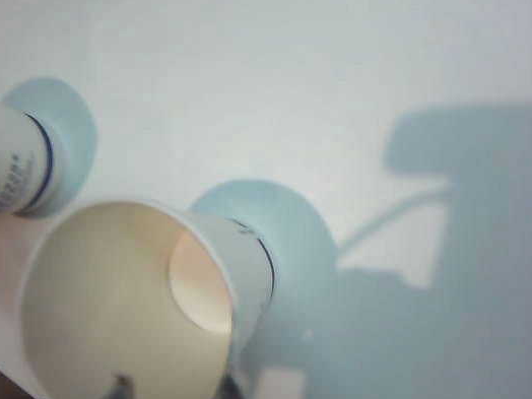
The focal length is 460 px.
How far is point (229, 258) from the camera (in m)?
0.136
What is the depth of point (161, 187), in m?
0.226
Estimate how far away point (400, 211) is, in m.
0.187
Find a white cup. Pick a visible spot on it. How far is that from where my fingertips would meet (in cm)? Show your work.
Where the fingertips would meet: at (178, 377), depth ≈ 9.6 cm
White cup: at (145, 290), depth ≈ 20.2 cm
Forward = object depth − fingertip depth = 20.2 − 9.6 = 10.6 cm
Right of the fingertips ≈ -2.5 cm
Down from the fingertips ≈ 0.4 cm
Straight-line distance = √(forward² + right² + down²) = √(10.6² + (-2.5)² + 0.4²) = 10.9 cm
